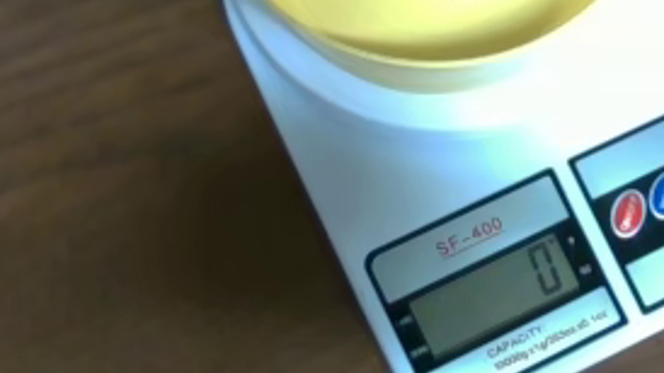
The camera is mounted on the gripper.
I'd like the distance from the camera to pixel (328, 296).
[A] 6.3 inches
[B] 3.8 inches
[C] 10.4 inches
C
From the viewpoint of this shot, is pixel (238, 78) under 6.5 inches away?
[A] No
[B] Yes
A
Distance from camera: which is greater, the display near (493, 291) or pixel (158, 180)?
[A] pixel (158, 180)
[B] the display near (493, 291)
A
